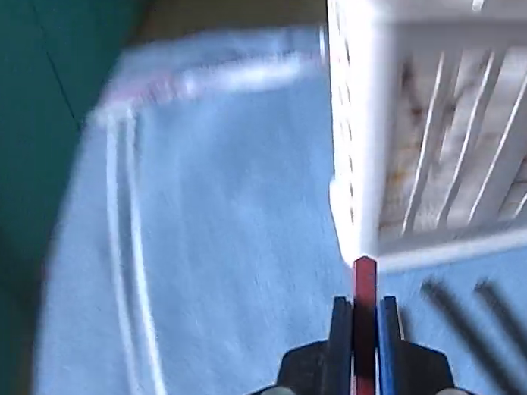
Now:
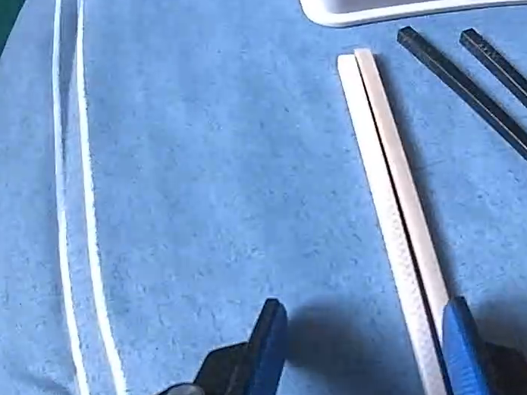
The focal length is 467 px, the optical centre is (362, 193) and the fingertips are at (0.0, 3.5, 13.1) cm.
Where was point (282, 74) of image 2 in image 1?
[322, 325]
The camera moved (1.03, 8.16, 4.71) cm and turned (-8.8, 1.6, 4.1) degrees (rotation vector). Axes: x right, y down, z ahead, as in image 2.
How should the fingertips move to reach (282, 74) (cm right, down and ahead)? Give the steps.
In image 1: (322, 325)
Lens distortion: small
With the camera's turn undone = (322, 325) rotated by (8.8, -1.6, -4.1) degrees = (317, 253)
Disparity in y = 253 - 74 = 179 px
Pixels from centre = 253 - 193 = 60 px
Depth = (focal length · move down - pixels from centre · move ahead) / disparity = (467 · 8.16 - 60 · 4.71) / 179 = (3810.72 - 282.6) / 179 = 3528.12 / 179 = 19.7 cm
Right of the camera ≈ -3.5 cm
Down from the camera ≈ -5.2 cm
Offset = (right, down, depth) - fingertips = (-3.5, -5.2, 19.7) - (0.0, 3.5, 13.1) = (-3.5, -8.7, 6.6) cm
Between the fingers? no
